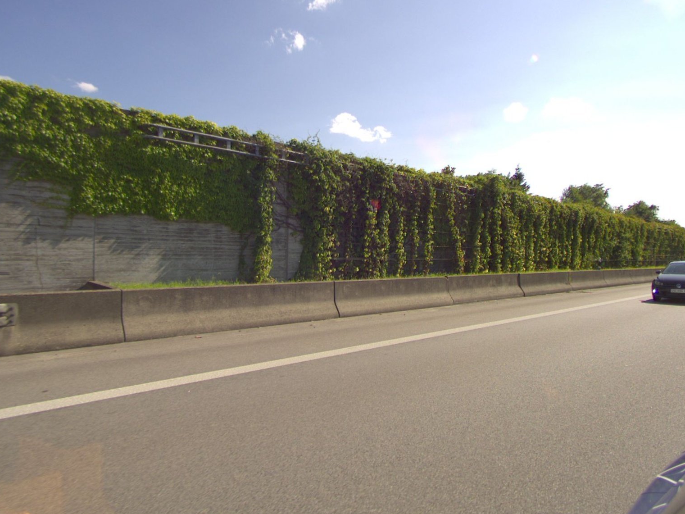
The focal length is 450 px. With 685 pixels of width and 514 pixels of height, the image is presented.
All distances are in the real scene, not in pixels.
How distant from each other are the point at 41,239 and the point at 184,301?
9.86 feet

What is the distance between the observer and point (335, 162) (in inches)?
514

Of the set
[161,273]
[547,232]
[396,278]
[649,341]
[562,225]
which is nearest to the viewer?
[649,341]

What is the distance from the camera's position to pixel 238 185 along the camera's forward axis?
11079 mm

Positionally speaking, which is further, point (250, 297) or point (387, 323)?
point (387, 323)

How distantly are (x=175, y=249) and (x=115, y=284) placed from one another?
2.25 m

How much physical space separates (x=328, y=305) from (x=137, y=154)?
5.34 meters

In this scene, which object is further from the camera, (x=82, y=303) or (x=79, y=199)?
(x=79, y=199)

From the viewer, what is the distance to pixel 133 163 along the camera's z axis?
929cm

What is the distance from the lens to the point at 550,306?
1425cm

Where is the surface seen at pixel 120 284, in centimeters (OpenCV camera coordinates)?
(-436, 53, 852)

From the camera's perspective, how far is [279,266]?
1213cm

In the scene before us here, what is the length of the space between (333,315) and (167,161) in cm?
509

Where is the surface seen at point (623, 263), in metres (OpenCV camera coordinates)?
(19.46, 0.45, 32.48)

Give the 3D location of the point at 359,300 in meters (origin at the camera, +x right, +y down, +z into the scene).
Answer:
(0.42, 1.06, 11.43)

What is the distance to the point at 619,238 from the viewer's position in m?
30.7

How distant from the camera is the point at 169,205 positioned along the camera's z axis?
9.76m

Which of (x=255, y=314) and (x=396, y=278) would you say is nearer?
(x=255, y=314)

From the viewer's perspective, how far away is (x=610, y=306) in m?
14.4

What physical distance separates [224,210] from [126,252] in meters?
2.50

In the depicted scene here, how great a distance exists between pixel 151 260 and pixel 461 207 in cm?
1212

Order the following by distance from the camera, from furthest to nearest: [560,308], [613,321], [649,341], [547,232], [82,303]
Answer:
1. [547,232]
2. [560,308]
3. [613,321]
4. [649,341]
5. [82,303]

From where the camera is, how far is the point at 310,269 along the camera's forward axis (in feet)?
41.5
